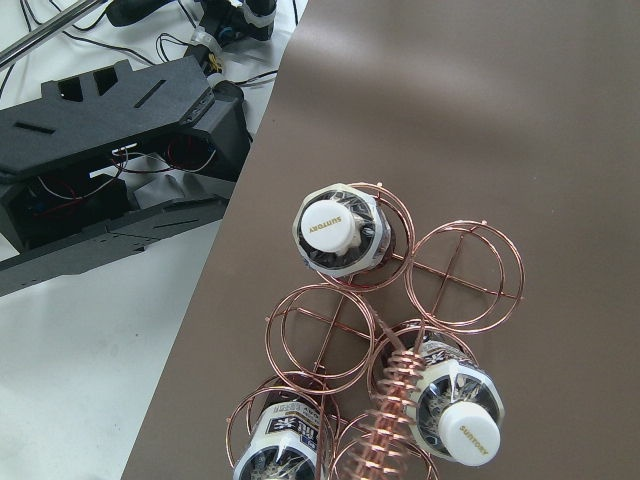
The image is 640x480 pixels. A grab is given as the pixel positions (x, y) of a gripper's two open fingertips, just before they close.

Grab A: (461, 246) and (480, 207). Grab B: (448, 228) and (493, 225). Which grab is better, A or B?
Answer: A

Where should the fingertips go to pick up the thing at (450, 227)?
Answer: [[469, 256], [479, 198]]

